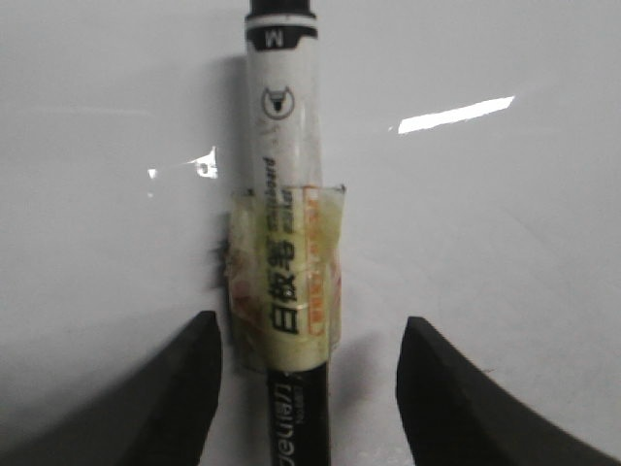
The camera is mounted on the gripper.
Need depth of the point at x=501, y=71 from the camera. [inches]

About 5.4 inches.

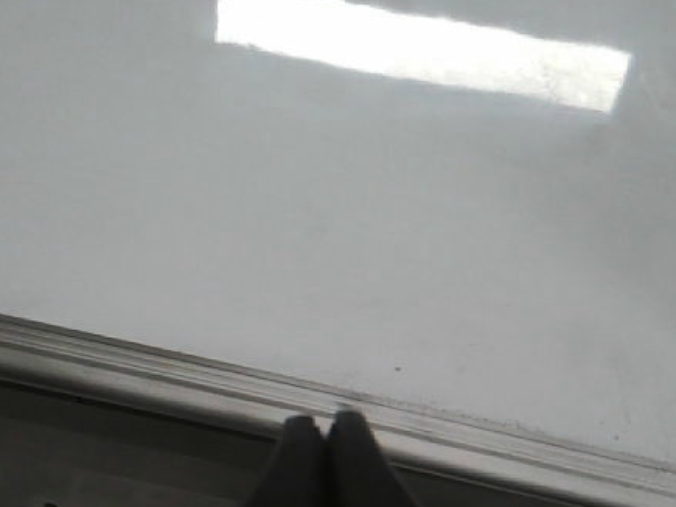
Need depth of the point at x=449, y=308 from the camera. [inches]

About 11.0 inches.

